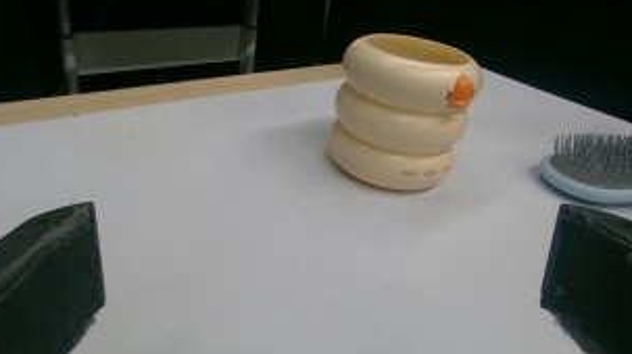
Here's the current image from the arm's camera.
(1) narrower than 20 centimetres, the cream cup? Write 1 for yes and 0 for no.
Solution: 1
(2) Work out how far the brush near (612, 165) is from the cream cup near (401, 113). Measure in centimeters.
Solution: Just about 21.9 centimetres.
